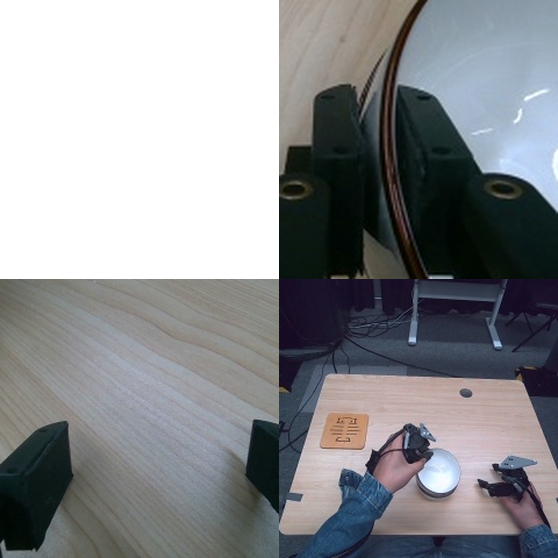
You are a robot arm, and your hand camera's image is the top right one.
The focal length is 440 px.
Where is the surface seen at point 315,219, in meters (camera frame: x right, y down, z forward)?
(-0.017, 0.013, 0.069)

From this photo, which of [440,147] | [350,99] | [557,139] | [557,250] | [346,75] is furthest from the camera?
[346,75]

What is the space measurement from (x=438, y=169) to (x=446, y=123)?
1.5 cm

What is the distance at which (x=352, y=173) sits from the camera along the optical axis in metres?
0.084

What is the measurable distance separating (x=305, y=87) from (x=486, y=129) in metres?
0.096

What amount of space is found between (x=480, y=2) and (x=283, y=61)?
0.117m

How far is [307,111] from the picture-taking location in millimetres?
217

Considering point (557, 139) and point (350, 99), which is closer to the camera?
point (350, 99)

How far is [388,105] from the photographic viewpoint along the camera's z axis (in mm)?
101

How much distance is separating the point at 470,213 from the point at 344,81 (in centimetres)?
16.1

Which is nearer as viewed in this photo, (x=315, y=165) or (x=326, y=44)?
(x=315, y=165)

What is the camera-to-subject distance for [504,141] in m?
0.190

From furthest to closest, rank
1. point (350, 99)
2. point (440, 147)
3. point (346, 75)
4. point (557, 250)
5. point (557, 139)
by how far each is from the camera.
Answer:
1. point (346, 75)
2. point (557, 139)
3. point (350, 99)
4. point (440, 147)
5. point (557, 250)

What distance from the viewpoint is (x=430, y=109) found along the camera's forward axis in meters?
0.102

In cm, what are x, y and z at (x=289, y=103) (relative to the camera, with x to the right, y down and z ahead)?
(-6.6, -1.9, 21.7)

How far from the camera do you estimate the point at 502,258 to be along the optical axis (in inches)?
2.63

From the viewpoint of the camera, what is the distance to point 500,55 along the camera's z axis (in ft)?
0.576

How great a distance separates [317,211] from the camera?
7.1 centimetres

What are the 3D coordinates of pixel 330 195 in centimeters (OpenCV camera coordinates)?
(-1.6, 1.0, 7.6)

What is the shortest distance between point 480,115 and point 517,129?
0.018m

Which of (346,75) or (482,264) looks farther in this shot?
(346,75)

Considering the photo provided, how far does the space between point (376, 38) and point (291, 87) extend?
0.054m

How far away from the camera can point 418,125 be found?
95 mm
